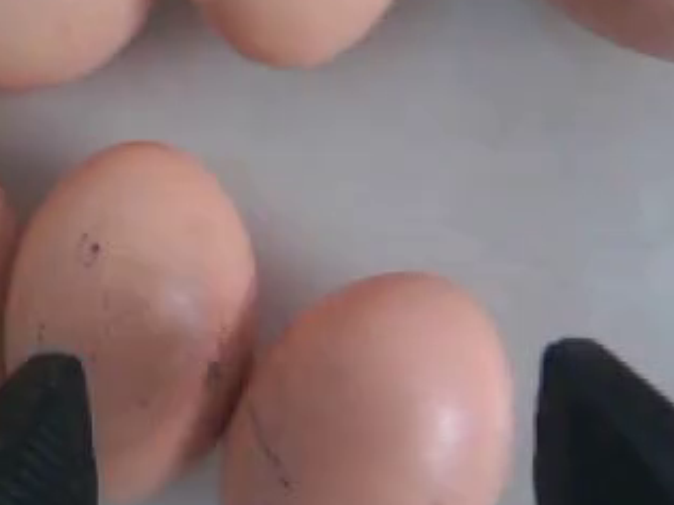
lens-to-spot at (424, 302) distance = 0.160 m.
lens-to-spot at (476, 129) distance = 0.198 m.
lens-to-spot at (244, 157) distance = 0.207 m.
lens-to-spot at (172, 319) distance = 0.164 m.
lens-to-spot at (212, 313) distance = 0.166 m.
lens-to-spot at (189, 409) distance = 0.166 m.
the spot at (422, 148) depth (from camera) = 0.200 m.
